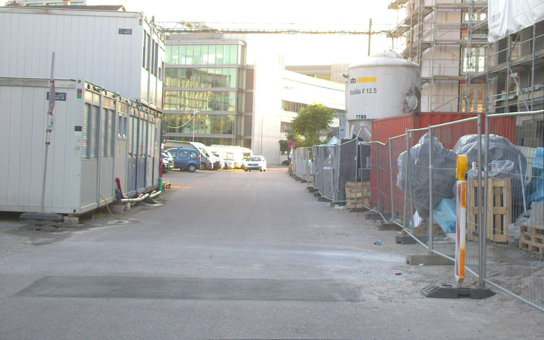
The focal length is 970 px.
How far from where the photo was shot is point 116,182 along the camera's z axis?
24.1 meters

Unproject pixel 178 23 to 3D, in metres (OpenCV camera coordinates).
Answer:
(-3.62, -5.63, 38.34)

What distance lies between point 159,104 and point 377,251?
697 inches

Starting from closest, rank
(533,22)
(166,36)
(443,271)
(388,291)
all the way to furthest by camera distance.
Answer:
(388,291) → (443,271) → (533,22) → (166,36)

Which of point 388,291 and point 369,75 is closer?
point 388,291

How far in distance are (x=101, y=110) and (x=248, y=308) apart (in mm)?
12606

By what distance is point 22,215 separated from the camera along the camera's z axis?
73.1 feet

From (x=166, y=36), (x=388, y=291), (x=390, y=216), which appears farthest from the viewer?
(x=166, y=36)

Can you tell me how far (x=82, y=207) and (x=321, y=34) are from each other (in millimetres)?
20060

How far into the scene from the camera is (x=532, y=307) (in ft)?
29.9

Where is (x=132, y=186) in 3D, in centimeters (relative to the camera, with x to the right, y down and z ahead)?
(-386, 55, 2728)

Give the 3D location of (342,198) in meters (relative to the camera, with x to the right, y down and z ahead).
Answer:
(2.34, 1.03, 31.53)

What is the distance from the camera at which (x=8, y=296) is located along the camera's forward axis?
10.4 m

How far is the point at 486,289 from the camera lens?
35.2ft

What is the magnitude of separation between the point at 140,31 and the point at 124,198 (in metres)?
6.88

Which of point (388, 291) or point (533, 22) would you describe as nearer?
point (388, 291)

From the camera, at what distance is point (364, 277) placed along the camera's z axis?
12564 millimetres

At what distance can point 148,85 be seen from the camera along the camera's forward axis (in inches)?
1182

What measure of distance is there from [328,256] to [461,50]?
4174cm

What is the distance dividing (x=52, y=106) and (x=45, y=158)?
109 cm

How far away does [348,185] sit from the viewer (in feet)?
101

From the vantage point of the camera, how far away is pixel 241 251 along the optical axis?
638 inches

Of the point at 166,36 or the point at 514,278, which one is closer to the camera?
the point at 514,278
